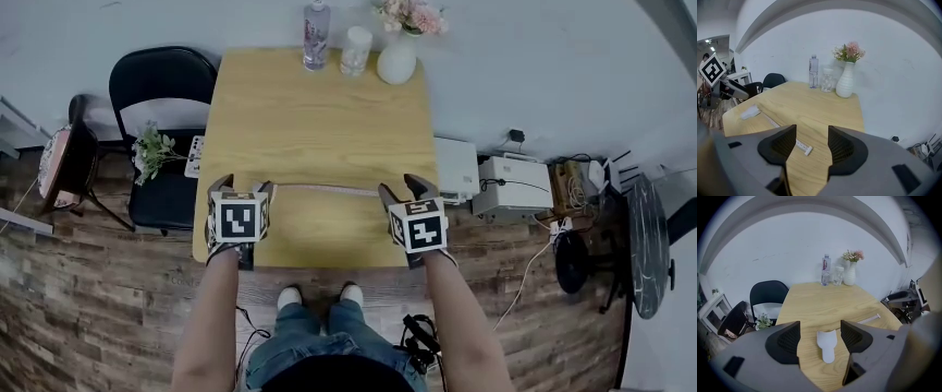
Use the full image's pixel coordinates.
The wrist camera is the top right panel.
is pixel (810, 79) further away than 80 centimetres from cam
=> no
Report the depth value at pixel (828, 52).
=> 40.4 centimetres
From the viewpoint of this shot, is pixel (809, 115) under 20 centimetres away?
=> no
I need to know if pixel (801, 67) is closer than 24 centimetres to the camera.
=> no
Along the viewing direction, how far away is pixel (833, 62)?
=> 42.3 centimetres
